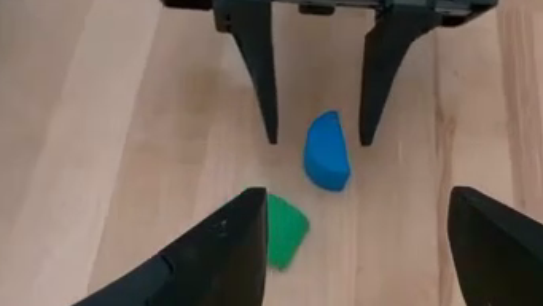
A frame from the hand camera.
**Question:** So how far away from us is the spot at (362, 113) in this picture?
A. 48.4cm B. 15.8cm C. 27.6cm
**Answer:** C

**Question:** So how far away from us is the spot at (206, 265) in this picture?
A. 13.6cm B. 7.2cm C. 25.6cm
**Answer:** B

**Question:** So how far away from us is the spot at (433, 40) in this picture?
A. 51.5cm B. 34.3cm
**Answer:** B

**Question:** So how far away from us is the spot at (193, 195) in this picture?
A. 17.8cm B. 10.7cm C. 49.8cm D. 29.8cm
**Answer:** D

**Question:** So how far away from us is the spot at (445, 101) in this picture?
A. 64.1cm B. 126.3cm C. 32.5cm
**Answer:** C

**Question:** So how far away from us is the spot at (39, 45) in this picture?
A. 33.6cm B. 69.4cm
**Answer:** A

